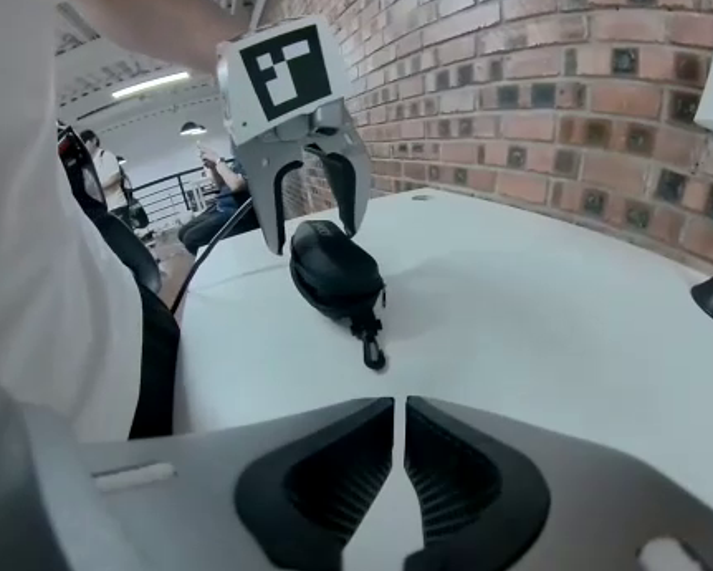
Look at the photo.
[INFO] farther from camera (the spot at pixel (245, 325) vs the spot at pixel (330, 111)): the spot at pixel (245, 325)
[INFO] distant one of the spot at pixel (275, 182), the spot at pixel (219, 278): the spot at pixel (219, 278)
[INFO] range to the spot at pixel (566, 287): 21.5 centimetres
